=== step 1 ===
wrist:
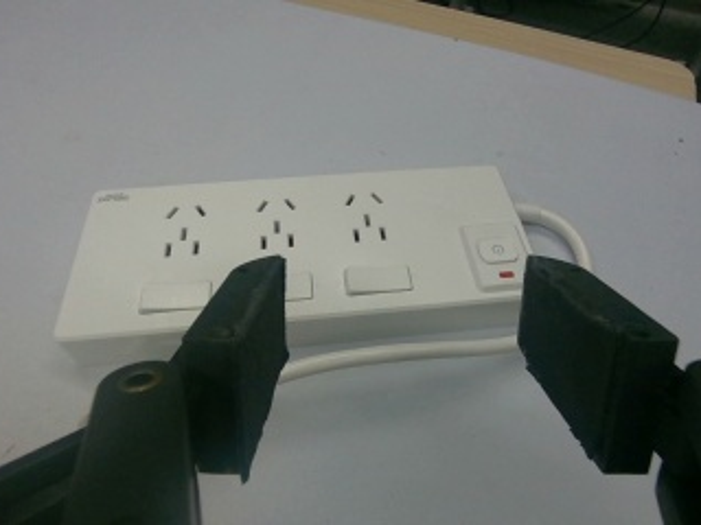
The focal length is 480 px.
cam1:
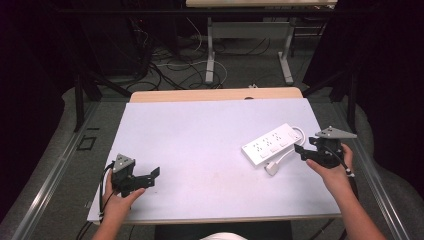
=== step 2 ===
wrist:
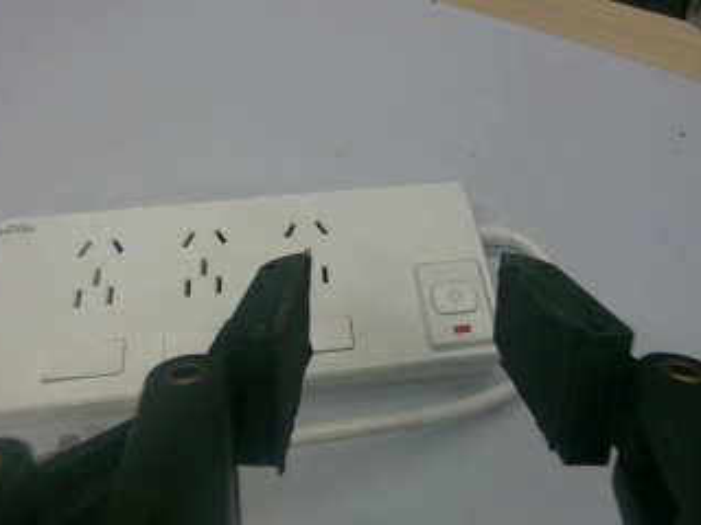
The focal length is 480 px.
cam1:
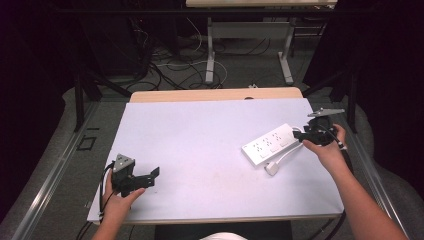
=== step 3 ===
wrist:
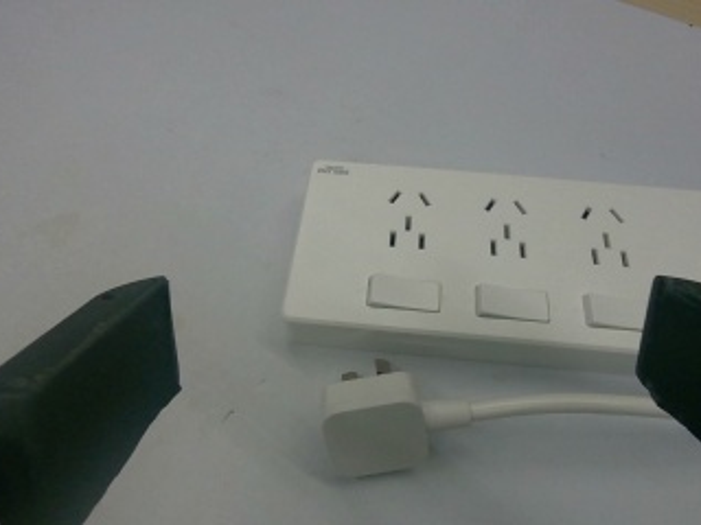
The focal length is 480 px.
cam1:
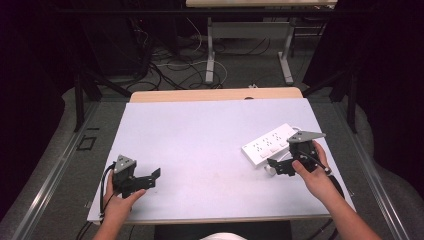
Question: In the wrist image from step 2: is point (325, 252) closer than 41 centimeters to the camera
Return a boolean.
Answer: true

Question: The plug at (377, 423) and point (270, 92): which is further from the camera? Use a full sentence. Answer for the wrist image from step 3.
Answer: Of the pair the plug at (377, 423) and point (270, 92), the one farther out is point (270, 92).

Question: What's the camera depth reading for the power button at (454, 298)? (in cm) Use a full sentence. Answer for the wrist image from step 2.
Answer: The camera is separated from the power button at (454, 298) by 19.5 centimeters.

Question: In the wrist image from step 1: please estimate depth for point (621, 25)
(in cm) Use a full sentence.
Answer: The estimated depth of point (621, 25) from the camera is 161.0 centimeters.

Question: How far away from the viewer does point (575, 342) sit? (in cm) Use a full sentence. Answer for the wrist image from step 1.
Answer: In camera coordinates, point (575, 342) has a depth of 7.9 centimeters.

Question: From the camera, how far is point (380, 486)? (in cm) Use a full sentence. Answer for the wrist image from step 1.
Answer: The distance between the camera and point (380, 486) comes out to 18.7 centimeters.

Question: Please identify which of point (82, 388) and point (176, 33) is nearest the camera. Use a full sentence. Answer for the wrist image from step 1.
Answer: In the depth comparison of point (82, 388) and point (176, 33), the closer one is point (82, 388).

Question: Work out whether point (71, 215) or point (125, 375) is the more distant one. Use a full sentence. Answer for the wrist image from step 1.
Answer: Of the pair point (71, 215) and point (125, 375), the one farther out is point (71, 215).

